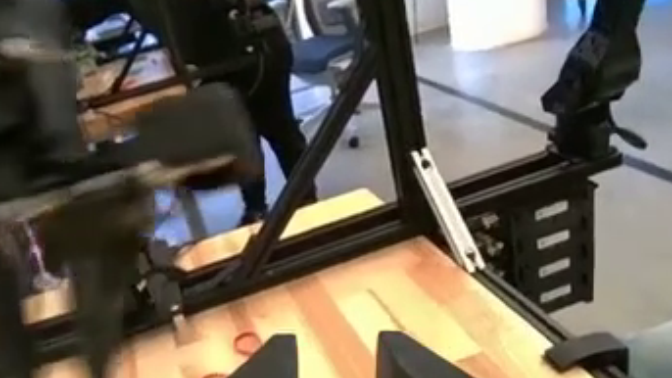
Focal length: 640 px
Is pixel 361,163 more in the foreground than pixel 547,298?
[A] Yes
[B] No
B

Please identify which of pixel 287,357 and pixel 10,6 is nearest the camera.
[A] pixel 10,6
[B] pixel 287,357
B

Find the depth of pixel 606,286.
[A] 87.0 inches
[B] 140.2 inches
A

What distance separates pixel 606,286 from pixel 10,6?
[A] 89.3 inches
[B] 139.7 inches
A

In this picture, how far from the camera is pixel 147,277?
[A] 28.4 inches
[B] 15.0 inches
A

Depth estimate for pixel 322,269, please.
[A] 30.1 inches
[B] 51.7 inches
A

